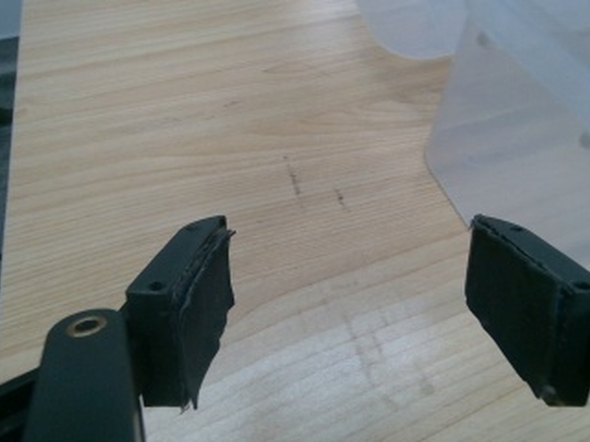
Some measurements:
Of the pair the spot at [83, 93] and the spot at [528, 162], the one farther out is the spot at [83, 93].
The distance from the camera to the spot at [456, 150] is 19.9 centimetres.
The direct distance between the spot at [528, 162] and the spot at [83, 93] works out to 26.4 centimetres.
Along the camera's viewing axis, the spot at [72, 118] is 25.4 centimetres out.
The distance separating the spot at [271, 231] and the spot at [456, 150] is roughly 10.2 centimetres.
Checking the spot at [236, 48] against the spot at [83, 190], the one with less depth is the spot at [83, 190].
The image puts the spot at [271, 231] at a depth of 20.6 centimetres.
